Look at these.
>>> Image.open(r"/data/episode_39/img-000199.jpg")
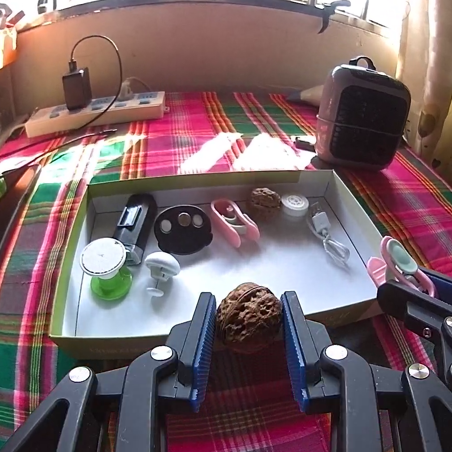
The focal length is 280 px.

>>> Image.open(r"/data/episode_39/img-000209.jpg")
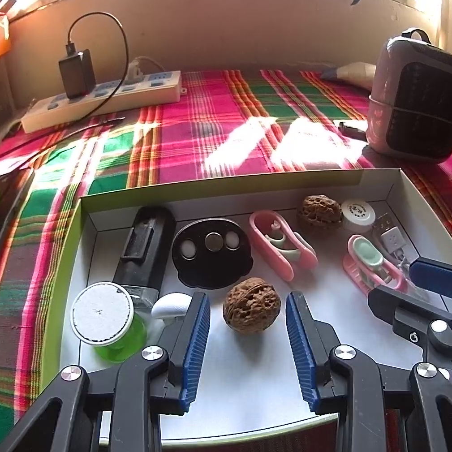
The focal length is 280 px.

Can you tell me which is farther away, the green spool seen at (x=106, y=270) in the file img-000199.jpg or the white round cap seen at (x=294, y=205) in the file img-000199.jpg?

The white round cap is more distant.

